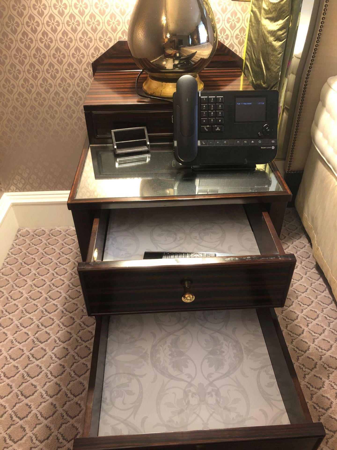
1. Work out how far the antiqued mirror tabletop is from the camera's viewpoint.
4.0 feet.
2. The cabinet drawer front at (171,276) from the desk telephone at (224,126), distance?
1.2 feet.
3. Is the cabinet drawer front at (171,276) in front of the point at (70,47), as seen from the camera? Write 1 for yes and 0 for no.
1
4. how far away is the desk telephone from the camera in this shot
4.0 feet.
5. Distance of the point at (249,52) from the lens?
4.9 feet.
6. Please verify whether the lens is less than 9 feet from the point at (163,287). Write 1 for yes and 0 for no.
1
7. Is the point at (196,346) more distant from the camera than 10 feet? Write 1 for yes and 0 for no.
0
